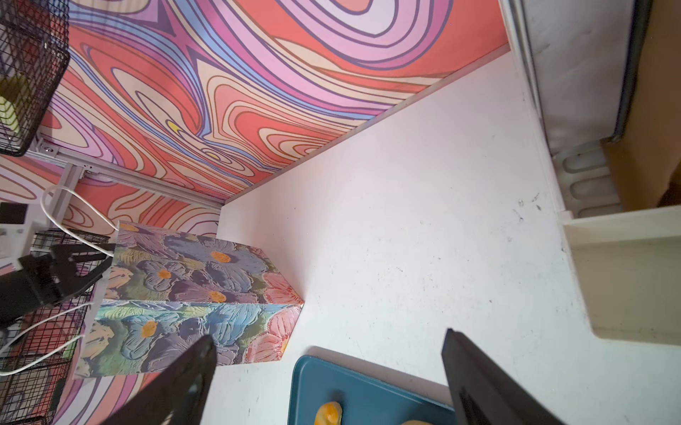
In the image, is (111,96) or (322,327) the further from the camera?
(111,96)

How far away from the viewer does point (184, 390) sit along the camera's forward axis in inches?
2.84

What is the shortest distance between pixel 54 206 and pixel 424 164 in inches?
32.21

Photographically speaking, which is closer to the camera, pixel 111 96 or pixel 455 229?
pixel 455 229

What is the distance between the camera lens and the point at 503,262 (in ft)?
0.794

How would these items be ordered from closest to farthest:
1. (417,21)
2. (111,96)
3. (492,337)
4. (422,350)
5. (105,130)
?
(492,337)
(422,350)
(417,21)
(111,96)
(105,130)

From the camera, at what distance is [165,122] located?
20.16 inches

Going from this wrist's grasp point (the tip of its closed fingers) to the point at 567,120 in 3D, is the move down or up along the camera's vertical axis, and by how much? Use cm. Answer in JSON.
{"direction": "up", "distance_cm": 11.4}

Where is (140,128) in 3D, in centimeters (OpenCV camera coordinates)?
(-42.3, -17.7, 53.5)

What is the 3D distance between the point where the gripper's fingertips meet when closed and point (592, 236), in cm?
18.1

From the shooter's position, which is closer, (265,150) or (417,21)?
(417,21)

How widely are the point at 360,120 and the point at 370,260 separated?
0.257m

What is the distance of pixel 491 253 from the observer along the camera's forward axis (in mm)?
252

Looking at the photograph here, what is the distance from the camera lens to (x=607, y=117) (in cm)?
16.8

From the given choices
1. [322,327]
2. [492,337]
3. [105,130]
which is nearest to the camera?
[492,337]

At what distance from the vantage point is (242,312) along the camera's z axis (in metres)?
0.346

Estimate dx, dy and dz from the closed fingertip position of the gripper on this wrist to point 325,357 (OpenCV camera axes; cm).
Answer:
(-0.7, 15.6, 27.0)

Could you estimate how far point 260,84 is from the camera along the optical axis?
413mm

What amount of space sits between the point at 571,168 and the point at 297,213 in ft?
1.384

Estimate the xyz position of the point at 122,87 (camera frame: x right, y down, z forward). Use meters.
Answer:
(-0.376, -0.213, 0.433)

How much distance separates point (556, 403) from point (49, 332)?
2.887 feet

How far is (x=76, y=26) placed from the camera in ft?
1.113

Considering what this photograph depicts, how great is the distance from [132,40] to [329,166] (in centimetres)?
35.5

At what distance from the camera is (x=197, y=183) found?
30.03 inches

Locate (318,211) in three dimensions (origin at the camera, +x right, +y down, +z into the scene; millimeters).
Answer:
(-22, -3, 471)

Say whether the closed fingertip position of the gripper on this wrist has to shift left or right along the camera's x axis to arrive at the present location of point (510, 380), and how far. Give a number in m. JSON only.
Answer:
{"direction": "right", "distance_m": 0.054}

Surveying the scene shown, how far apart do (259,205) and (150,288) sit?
0.377m
